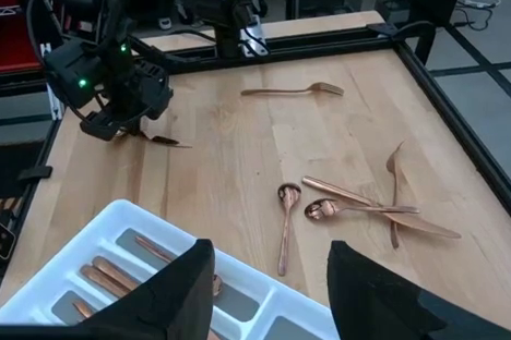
The left/right displacement of the tray at pixel x=273, y=325 relative to the tool tip is 3.2cm right.
The TCP, moving up or down in the tool frame to center on the tray at pixel x=273, y=325, needs to go 24.0cm down.
The spoon at pixel x=287, y=191 sits 44.3cm from the gripper's fingertips.
